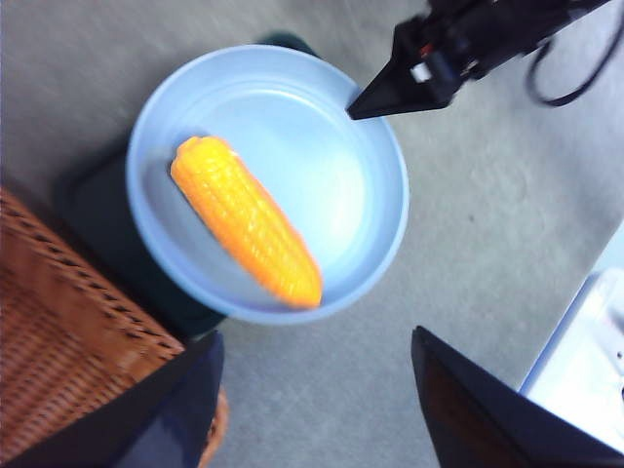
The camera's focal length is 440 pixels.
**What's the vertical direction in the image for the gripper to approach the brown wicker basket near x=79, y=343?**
Down

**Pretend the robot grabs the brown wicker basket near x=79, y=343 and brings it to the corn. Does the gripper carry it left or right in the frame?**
Right

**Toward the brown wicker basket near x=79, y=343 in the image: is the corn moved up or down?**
Down

